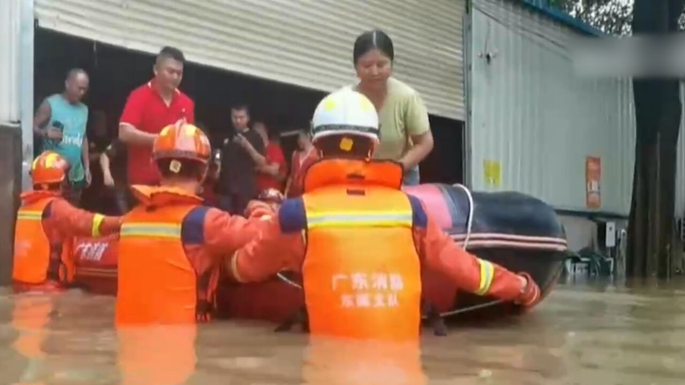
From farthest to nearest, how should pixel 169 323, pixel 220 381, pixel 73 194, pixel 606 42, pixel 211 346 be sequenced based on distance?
pixel 606 42 → pixel 73 194 → pixel 169 323 → pixel 211 346 → pixel 220 381

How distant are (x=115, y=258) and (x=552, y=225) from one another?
9.72 ft

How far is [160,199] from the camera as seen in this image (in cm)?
438

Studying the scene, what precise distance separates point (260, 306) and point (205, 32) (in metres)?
4.81

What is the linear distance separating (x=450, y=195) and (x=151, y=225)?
1389 millimetres

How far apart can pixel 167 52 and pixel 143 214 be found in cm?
223

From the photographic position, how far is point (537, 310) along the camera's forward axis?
224 inches

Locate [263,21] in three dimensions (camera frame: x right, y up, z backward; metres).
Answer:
(-0.77, 1.67, -9.78)

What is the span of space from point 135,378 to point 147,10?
6093 mm

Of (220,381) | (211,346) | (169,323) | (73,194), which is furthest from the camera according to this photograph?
(73,194)

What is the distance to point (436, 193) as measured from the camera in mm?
4680

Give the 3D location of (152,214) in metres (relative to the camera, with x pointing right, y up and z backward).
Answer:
(-0.84, -0.10, -4.39)

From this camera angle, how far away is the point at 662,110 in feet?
44.9

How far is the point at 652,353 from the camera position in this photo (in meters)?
3.70

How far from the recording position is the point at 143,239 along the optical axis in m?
4.37

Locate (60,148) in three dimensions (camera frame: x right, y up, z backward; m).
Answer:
(-2.22, 0.34, -7.88)

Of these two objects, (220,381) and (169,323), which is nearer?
(220,381)

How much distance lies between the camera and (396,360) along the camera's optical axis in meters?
3.25

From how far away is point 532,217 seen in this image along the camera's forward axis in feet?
16.0

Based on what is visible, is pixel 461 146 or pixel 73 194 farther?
pixel 461 146

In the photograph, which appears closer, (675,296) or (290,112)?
(675,296)

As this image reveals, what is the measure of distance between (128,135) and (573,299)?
3.20 metres

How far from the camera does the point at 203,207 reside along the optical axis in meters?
4.45
